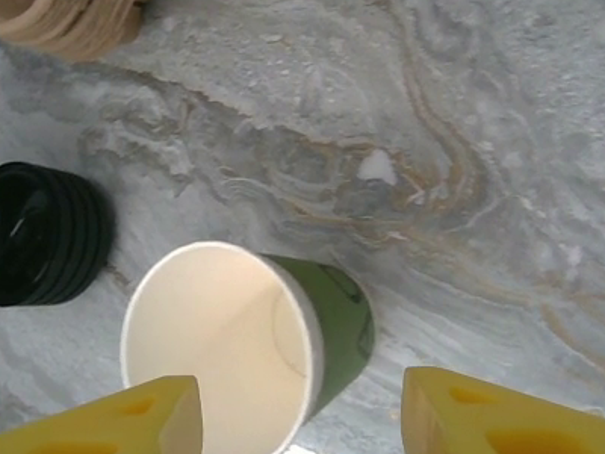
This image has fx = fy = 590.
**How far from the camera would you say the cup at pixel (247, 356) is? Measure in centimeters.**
30.9 centimeters.

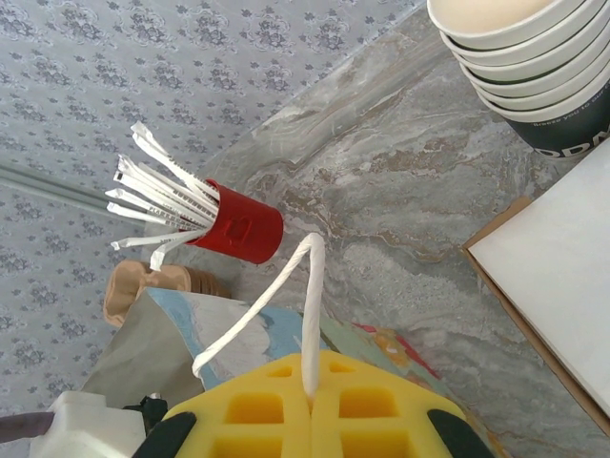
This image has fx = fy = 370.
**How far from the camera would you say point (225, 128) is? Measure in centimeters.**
71.1 centimeters.

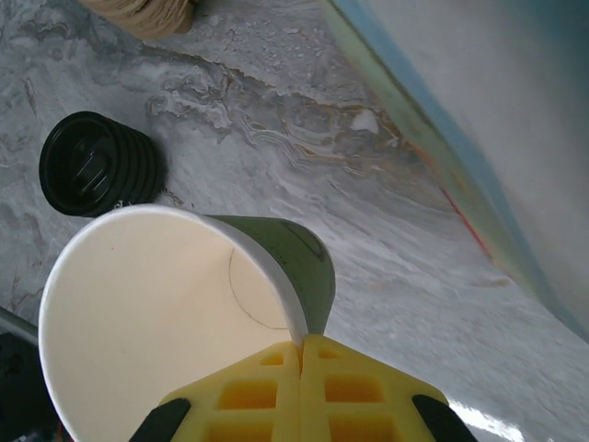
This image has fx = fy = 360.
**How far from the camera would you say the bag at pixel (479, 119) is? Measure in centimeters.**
25.0 centimeters.

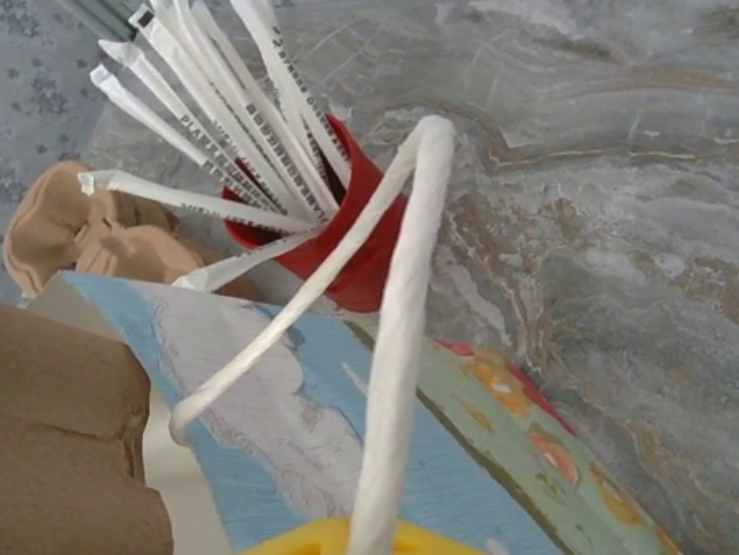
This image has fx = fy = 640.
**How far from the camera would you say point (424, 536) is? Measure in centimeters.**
8.1 centimeters.

